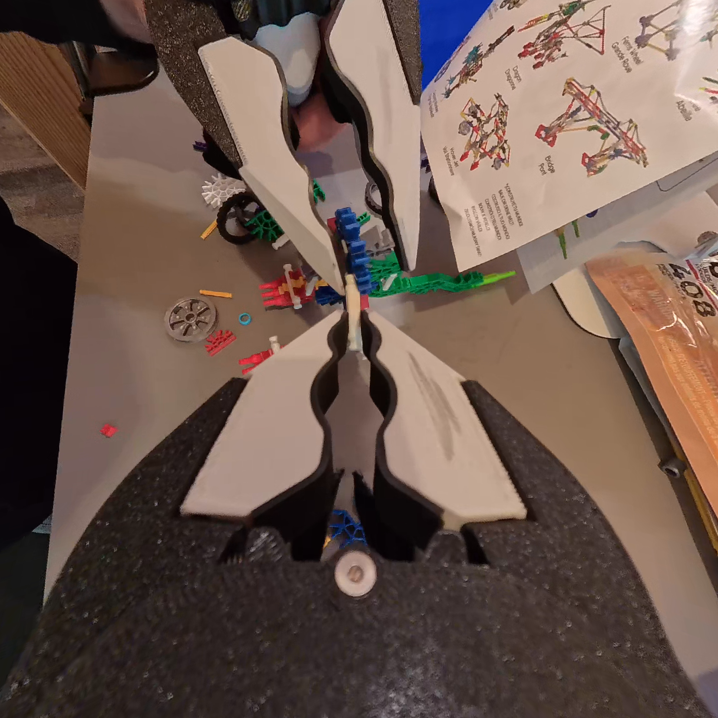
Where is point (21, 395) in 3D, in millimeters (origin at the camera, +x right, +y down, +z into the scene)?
(-246, 26, 255)

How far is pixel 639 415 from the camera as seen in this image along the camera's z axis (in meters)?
0.24

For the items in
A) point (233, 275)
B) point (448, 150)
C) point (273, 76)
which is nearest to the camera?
point (273, 76)

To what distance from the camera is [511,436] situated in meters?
0.08

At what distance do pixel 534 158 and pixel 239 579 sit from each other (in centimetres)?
20.3

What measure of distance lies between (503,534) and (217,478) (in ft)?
0.18

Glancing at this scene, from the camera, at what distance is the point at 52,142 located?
67.6cm

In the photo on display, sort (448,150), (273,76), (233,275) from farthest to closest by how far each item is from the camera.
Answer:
(233,275)
(448,150)
(273,76)

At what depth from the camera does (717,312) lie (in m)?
0.26

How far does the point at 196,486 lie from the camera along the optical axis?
0.07 metres

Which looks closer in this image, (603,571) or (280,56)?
(603,571)

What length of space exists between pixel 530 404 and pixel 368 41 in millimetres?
222

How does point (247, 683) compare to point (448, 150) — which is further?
point (448, 150)

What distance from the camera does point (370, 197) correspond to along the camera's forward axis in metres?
0.30

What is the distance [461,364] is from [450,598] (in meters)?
0.22

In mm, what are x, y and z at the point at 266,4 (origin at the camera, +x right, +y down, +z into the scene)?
(-34, -131, 126)

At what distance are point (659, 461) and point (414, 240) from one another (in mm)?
222

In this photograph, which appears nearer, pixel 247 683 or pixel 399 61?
pixel 247 683

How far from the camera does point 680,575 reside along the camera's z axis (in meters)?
0.21

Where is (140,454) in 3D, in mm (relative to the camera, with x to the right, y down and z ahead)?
(-145, 63, 234)

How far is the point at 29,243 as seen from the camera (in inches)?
11.43

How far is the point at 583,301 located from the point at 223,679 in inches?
11.98

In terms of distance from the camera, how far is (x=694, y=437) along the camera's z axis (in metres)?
0.21
